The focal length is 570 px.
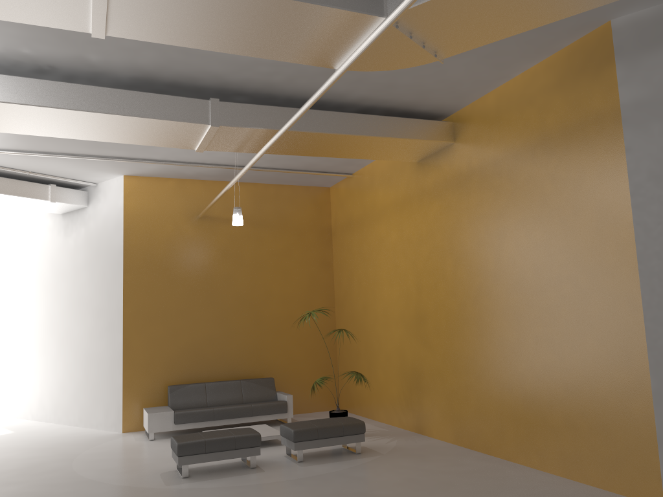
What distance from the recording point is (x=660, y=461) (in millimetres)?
5015

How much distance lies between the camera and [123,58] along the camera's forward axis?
5914 mm

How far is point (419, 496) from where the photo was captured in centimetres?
560

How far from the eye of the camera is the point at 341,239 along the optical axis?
37.2 ft

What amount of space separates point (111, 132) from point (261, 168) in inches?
147

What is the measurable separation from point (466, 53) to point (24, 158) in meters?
7.00

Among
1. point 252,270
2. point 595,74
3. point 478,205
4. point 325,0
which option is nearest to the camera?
point 325,0

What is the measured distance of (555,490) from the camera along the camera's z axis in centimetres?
561

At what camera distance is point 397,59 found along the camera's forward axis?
17.5ft

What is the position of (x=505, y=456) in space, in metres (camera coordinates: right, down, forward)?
(2.08, 2.49, 6.86)

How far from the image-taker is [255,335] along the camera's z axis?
428 inches

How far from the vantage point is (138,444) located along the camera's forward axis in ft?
28.5

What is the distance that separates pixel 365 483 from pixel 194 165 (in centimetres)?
596

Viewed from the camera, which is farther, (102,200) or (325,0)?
(102,200)

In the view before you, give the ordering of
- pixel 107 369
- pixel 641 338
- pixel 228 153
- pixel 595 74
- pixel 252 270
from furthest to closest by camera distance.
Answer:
pixel 252 270 → pixel 107 369 → pixel 228 153 → pixel 595 74 → pixel 641 338

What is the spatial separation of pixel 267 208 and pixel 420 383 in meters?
4.69

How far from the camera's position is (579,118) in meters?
5.89

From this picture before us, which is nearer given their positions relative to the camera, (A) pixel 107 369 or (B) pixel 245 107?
(B) pixel 245 107

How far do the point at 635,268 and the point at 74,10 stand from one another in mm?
5191

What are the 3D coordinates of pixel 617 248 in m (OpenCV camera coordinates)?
(2.71, 0.00, 5.45)

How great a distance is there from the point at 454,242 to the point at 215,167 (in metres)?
4.39

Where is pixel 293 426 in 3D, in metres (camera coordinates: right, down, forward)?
(-0.49, 2.29, 7.38)

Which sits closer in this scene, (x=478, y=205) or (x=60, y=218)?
(x=478, y=205)
